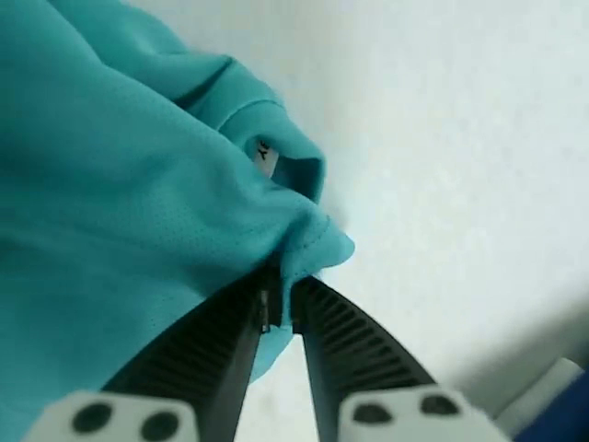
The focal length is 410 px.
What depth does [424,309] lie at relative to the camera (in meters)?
0.14

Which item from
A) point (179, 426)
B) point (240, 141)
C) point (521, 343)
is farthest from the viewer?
point (521, 343)

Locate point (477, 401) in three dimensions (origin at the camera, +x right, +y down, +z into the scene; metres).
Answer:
(0.066, 0.068, 0.159)

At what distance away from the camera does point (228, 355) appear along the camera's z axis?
93 millimetres

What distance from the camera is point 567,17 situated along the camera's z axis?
0.369ft

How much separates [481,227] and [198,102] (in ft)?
0.31

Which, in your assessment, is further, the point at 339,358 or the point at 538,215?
the point at 538,215

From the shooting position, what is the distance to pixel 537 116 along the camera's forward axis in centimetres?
12.1

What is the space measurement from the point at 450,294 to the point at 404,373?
0.06 m

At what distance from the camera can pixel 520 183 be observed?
129 millimetres

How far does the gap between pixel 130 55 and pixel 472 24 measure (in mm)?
92

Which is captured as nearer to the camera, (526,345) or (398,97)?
(398,97)

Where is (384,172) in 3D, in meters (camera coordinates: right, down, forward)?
(0.025, -0.015, 0.127)

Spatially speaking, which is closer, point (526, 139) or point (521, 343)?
point (526, 139)

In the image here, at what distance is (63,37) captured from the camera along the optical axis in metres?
0.10

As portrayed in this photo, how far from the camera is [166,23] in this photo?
11.2cm

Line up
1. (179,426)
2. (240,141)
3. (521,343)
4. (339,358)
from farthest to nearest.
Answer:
(521,343) > (240,141) > (339,358) > (179,426)

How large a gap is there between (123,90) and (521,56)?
108 mm

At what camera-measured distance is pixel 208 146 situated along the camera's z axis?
4.53 inches

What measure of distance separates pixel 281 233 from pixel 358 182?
2.9cm

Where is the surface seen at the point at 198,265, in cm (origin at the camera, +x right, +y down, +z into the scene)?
(-3.3, 1.4, 13.0)

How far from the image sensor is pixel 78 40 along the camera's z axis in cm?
10.6
